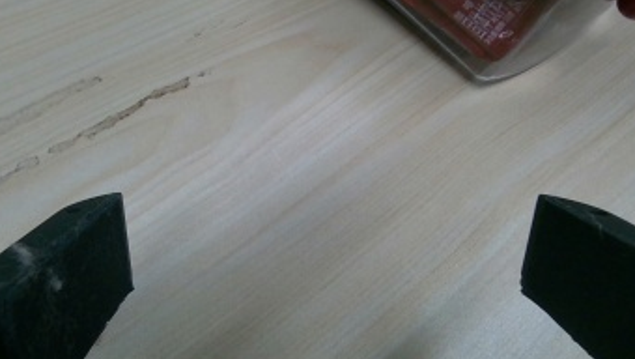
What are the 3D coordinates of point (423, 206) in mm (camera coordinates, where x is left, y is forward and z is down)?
(-37, 147, 10)

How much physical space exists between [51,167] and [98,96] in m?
0.04

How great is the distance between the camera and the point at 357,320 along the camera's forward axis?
0.13 m

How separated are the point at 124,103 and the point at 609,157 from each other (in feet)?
0.64

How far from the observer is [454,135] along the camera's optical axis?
165mm

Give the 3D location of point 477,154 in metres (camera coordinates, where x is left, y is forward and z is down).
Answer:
(-0.061, 0.161, -0.010)

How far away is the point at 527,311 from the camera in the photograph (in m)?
0.13

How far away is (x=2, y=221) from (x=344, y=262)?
11.8 cm

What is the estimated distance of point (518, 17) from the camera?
0.15m

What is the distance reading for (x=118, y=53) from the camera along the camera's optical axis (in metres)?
0.17

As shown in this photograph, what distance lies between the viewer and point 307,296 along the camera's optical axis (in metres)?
0.13

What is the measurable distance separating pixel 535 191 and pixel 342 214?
2.85 inches

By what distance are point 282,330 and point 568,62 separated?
0.17m

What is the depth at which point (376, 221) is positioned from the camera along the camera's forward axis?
14.3 cm

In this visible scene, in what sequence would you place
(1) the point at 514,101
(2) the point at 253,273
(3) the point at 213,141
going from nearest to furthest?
(2) the point at 253,273, (3) the point at 213,141, (1) the point at 514,101

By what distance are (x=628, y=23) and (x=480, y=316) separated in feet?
0.57

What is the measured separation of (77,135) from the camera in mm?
150

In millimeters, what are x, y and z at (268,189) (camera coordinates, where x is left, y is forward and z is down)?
(18, 145, 4)

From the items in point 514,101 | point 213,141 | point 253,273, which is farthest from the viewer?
point 514,101

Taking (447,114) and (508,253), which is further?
(447,114)

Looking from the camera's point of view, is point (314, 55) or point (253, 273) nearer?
point (253, 273)

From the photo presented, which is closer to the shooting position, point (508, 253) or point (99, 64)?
point (508, 253)

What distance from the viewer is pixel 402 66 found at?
182mm
